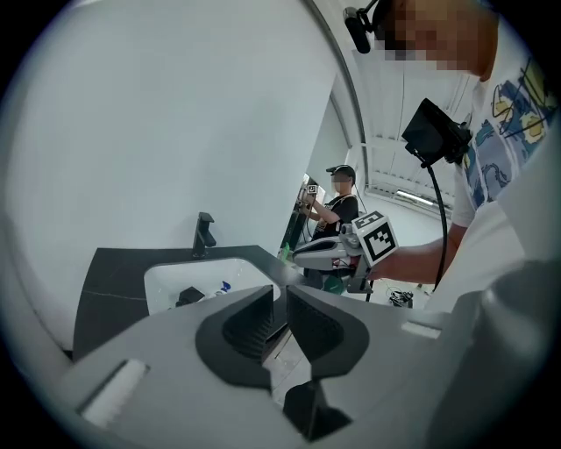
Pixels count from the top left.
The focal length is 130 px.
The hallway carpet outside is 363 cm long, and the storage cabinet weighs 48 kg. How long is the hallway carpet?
363 cm
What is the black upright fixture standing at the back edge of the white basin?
It is a black faucet.
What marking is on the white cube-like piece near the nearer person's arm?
It has black-and-white square marker patterns on it.
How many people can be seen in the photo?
Two people
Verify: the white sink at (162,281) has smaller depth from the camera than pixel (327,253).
No.
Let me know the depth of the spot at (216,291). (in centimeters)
Around 49.1 cm.
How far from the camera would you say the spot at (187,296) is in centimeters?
Close to 35.5 cm.
